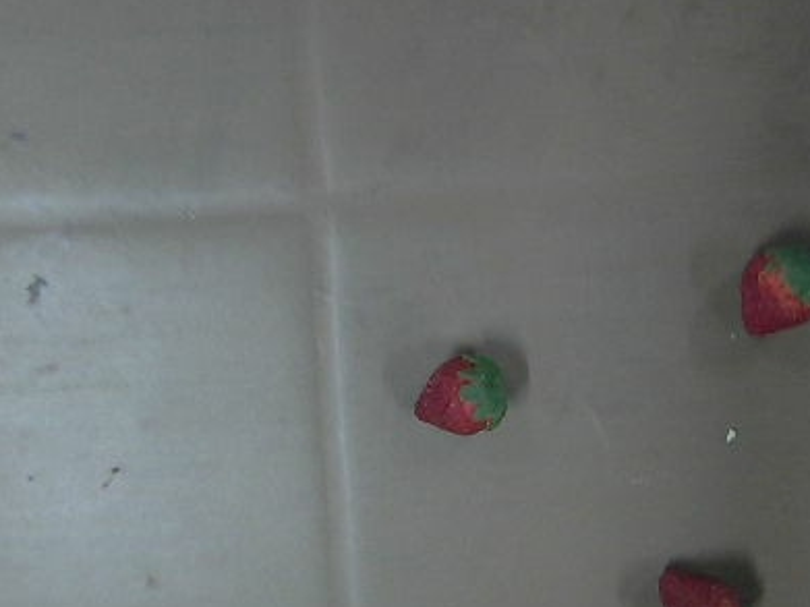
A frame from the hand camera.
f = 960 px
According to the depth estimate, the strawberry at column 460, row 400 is 37 cm from the camera.
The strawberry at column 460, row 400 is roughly 3 cm across.
